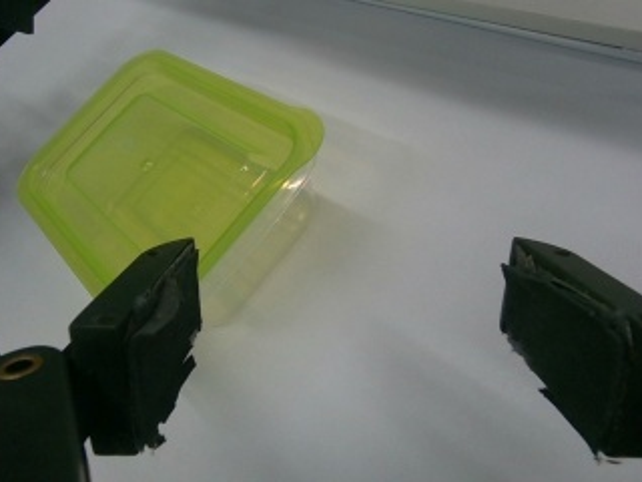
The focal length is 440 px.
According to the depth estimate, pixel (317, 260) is 20.5 cm from the camera.
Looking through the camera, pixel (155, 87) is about 24.4 cm away.
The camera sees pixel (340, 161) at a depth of 22.8 cm.
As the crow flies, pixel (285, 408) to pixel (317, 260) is 6.7 cm.
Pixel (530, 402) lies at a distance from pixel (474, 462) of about 2.8 cm.
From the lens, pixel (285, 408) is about 17.8 cm away.
